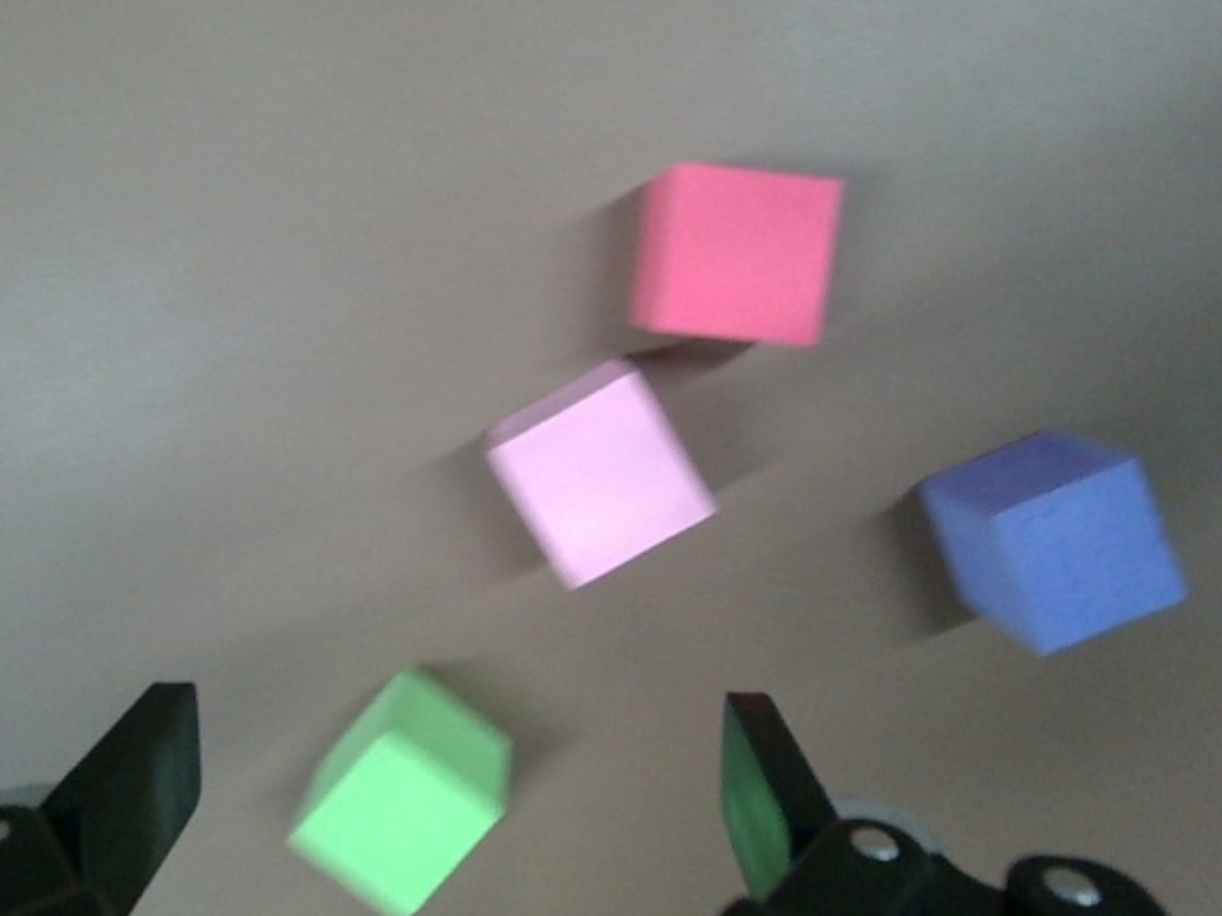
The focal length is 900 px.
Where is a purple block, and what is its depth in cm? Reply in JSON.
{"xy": [1050, 532], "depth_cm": 32.6}
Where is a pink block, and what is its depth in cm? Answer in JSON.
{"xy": [590, 463], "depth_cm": 32.8}
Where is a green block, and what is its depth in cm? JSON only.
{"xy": [410, 785], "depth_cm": 34.9}
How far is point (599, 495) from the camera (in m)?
0.331
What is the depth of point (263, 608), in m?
0.399
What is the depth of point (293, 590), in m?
0.398
